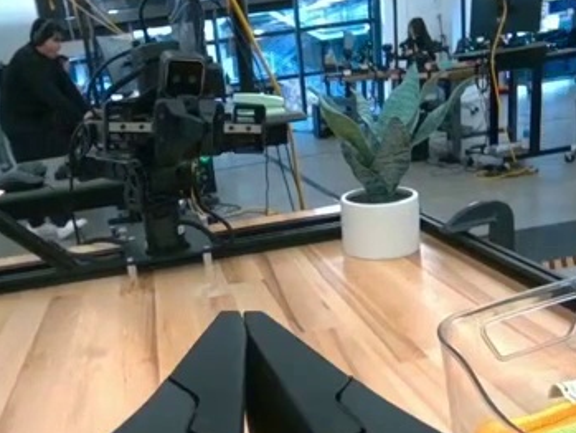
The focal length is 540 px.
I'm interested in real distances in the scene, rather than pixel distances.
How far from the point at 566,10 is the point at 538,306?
14.767 feet

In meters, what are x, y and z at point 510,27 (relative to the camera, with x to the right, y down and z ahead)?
(1.564, -1.349, 4.198)

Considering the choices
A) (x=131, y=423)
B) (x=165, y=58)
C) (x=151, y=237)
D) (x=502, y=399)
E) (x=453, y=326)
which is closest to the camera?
(x=131, y=423)

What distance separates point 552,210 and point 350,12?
7.596 feet

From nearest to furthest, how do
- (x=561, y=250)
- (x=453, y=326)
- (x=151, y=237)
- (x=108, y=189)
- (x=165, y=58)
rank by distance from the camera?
(x=453, y=326), (x=165, y=58), (x=151, y=237), (x=108, y=189), (x=561, y=250)

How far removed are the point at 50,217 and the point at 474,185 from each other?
143.79 inches

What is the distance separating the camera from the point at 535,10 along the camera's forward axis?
4.101m

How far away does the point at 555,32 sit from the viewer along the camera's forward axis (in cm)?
432.0

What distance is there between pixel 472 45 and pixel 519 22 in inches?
12.49

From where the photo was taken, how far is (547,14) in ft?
14.295

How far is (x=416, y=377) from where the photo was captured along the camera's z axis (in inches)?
17.85

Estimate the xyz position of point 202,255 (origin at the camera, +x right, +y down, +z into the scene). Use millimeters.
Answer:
(-125, 56, 762)

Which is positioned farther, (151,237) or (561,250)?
(561,250)

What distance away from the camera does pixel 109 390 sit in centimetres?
45.4

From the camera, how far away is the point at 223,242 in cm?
79.4

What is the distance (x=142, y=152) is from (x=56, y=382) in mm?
328

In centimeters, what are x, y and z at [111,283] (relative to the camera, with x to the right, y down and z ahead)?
(-24.5, 9.2, 70.9)

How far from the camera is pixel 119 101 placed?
578 millimetres

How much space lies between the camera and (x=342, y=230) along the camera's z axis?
755 millimetres

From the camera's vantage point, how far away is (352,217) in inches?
28.69

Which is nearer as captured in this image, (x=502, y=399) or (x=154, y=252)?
(x=502, y=399)

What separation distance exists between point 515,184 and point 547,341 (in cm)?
398.1

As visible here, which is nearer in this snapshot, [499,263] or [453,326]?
[453,326]
